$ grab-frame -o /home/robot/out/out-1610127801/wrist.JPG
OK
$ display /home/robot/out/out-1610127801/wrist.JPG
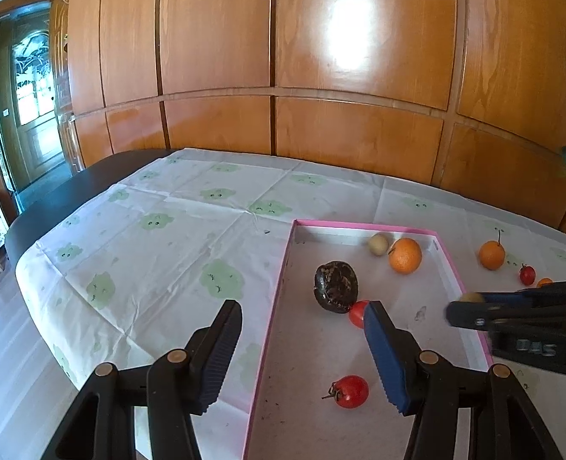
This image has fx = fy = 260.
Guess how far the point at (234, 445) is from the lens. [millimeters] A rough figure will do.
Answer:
About 137 millimeters.
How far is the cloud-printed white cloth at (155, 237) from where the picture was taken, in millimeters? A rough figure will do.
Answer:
Looks like 347 millimeters.
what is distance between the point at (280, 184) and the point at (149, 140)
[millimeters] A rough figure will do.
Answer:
I'd say 581 millimeters.
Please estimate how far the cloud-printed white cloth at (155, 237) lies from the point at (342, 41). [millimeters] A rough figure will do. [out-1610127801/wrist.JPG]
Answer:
I'd say 489 millimeters.
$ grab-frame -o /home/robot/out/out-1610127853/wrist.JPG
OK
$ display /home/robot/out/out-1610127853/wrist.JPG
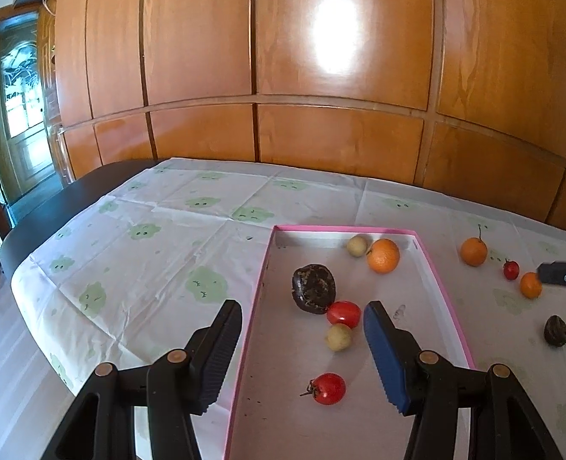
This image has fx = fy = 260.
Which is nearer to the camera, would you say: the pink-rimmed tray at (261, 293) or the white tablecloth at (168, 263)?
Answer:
I'd say the pink-rimmed tray.
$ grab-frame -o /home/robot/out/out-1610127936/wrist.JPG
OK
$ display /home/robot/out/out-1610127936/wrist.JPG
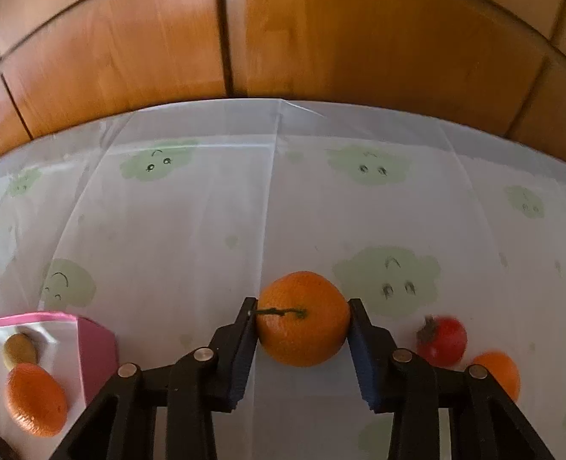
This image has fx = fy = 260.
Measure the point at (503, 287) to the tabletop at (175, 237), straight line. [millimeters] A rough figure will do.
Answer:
~221 millimeters
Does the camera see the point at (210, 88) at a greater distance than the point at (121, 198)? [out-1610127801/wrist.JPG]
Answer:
Yes.
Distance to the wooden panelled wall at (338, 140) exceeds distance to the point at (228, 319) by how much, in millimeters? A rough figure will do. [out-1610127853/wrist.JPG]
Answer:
I'd say 432 millimeters.
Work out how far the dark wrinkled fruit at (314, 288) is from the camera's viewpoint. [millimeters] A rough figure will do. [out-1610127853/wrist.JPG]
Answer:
It's about 236 millimeters away.
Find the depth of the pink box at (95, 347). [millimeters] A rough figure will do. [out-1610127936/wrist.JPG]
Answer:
Estimated at 87 millimeters.
